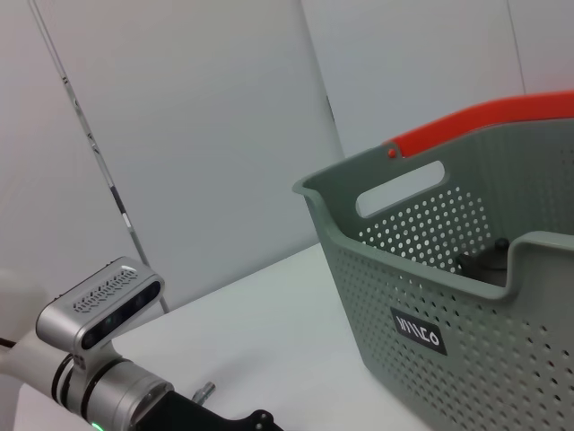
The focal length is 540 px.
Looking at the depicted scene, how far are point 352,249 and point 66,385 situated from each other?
0.246 m

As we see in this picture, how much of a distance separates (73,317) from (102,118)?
0.459 m

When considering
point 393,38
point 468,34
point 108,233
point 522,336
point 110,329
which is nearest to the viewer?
point 522,336

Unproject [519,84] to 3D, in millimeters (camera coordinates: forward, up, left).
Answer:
(567, 137, -235)

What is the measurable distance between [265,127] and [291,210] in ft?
0.481

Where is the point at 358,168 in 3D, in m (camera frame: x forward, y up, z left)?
(0.538, 0.049, -0.065)

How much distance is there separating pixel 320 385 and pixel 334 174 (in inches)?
8.20

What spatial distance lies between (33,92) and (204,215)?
0.980ft

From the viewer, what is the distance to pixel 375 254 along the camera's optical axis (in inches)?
14.79

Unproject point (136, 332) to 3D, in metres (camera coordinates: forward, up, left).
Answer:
(0.821, -0.173, 0.234)

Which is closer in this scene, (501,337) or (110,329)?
(501,337)

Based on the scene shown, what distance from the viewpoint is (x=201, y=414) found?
1.379 ft

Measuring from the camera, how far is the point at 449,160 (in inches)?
22.49

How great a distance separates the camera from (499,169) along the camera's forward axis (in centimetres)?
57.0

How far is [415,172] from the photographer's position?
2.638 ft

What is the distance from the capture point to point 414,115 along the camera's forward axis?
731 mm

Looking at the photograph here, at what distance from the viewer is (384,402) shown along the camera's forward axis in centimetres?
48.2

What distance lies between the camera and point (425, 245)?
1.885ft

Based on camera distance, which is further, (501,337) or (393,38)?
(393,38)

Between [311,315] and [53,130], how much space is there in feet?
1.468

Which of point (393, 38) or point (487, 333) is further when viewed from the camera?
point (393, 38)

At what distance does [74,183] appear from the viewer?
0.798m

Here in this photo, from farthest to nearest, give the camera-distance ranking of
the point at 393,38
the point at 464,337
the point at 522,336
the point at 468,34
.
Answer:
1. the point at 393,38
2. the point at 468,34
3. the point at 464,337
4. the point at 522,336
